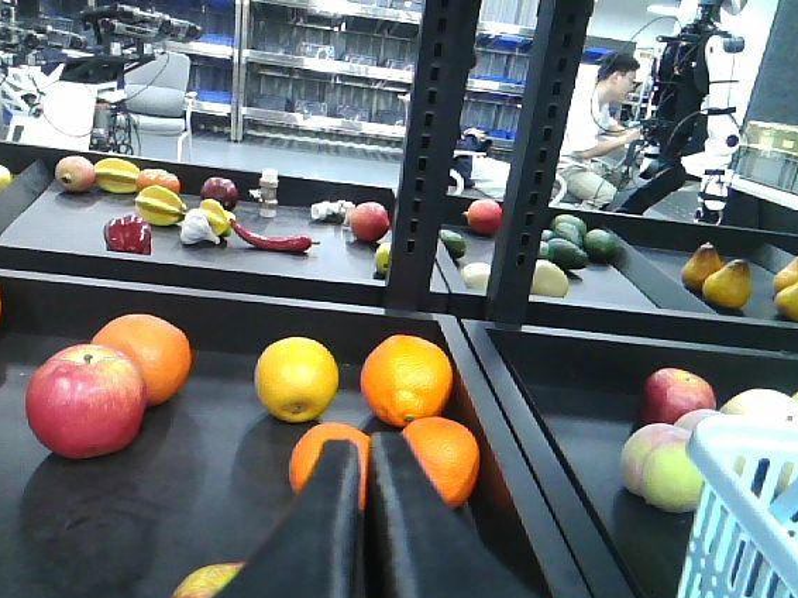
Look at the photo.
move to the basket near (754, 591) in tool frame:
right by 220 mm, down by 220 mm, forward by 203 mm
